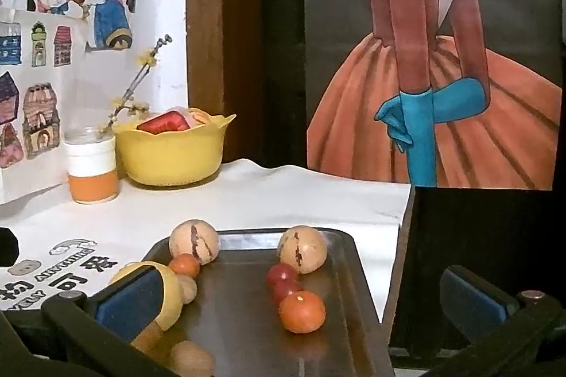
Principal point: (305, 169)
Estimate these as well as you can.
Hey, could you tell me where the tan cracked ball sits relative to the gripper camera? Give me x, y, z in millimeters, with the axes defined as x right, y down, z forward. (-100, 68, 388)
